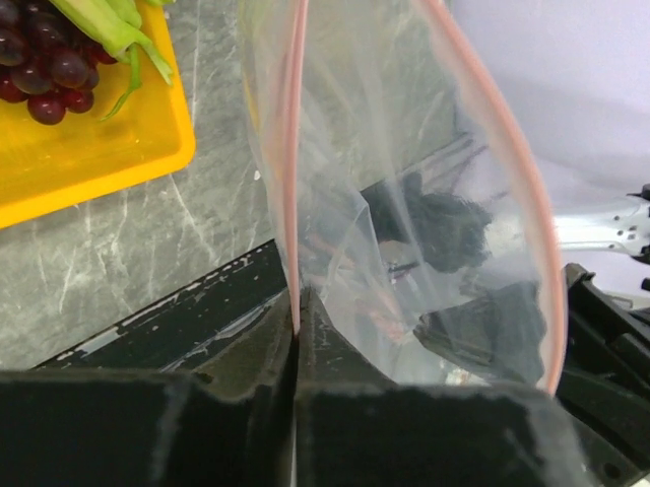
Operator: How far into the scene is point x=212, y=84, counting from the camera, in mm? Answer in a sentence.
Robot: The camera is 389 mm from point x=212, y=84.
Operator: Estimate depth: point x=544, y=68. Answer in mm. Tell me briefly.
Robot: Roughly 666 mm.
Operator: How far apart, point to point, are point x=62, y=135 and point x=56, y=206, in mm? Tell me briefly.
Robot: Roughly 77 mm in a straight line.
